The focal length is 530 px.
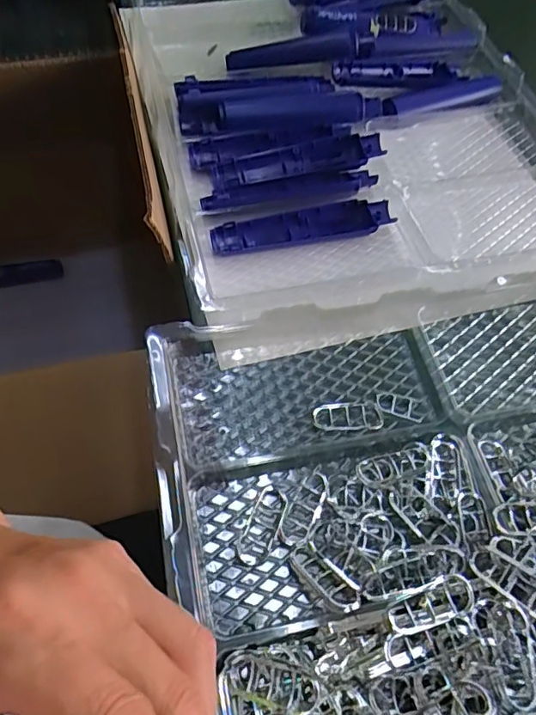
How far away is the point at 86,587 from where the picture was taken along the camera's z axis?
177 mm

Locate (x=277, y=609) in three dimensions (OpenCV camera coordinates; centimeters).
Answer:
(0.6, 15.8, 33.4)

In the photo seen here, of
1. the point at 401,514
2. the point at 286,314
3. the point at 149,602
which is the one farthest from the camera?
the point at 286,314

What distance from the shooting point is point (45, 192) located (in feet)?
2.550

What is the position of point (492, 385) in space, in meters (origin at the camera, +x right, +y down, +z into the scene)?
(0.181, 0.023, 0.429)

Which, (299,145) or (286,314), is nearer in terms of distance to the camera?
(286,314)

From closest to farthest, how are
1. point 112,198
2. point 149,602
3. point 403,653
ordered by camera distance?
point 149,602
point 403,653
point 112,198

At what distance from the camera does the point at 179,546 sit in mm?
345

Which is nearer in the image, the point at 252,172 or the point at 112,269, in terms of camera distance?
the point at 252,172

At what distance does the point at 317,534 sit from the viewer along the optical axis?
354 millimetres

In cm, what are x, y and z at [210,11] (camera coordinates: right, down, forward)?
(-8.0, -48.6, 74.6)

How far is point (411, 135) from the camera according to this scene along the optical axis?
0.595 m

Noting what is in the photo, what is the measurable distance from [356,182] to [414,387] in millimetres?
216

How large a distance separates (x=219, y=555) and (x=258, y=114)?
1.416ft

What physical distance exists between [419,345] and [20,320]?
65.4 cm

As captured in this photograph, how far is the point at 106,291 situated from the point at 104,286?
0.034ft

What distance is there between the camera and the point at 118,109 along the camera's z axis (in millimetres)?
625

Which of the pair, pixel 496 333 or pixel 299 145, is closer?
pixel 496 333

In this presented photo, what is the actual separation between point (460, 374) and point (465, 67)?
1.531 feet

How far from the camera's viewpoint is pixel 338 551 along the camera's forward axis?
1.134 feet

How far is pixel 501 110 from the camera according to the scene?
618 mm

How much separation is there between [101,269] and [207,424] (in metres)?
0.581

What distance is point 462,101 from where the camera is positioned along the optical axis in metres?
0.634
